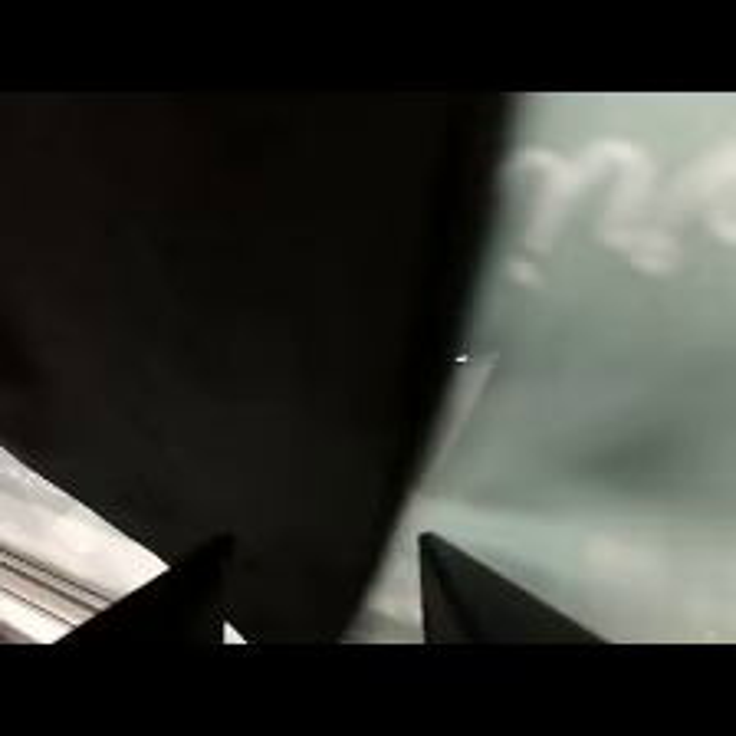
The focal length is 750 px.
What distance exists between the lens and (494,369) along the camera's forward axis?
158 millimetres

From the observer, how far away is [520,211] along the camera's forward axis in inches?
5.22

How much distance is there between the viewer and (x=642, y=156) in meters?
0.12

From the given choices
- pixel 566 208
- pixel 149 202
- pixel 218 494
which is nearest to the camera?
pixel 566 208

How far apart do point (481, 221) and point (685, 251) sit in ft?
0.11

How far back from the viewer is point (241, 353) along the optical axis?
0.21 meters

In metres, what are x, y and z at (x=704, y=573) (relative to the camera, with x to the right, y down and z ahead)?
(0.082, 0.035, 0.162)

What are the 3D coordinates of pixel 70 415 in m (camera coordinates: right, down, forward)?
(-0.097, 0.003, 0.295)

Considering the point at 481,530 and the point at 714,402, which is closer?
the point at 714,402

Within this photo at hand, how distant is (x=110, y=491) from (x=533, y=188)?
0.790 ft

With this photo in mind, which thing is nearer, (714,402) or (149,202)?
(714,402)

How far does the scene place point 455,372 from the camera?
0.17m

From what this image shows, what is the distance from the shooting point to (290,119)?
14.8 centimetres

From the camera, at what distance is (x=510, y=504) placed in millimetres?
182

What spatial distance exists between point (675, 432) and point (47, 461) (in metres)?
0.27

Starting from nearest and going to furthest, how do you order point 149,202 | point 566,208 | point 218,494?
point 566,208, point 149,202, point 218,494

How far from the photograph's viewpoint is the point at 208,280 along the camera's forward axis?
0.638ft

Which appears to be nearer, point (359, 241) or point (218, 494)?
point (359, 241)

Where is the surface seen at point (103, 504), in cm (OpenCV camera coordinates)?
(-9.6, 4.3, 33.5)

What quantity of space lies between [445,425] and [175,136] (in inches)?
3.55

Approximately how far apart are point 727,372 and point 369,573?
0.452 ft

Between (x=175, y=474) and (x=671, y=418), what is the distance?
7.12 inches

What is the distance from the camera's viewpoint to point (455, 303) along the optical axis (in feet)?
0.50
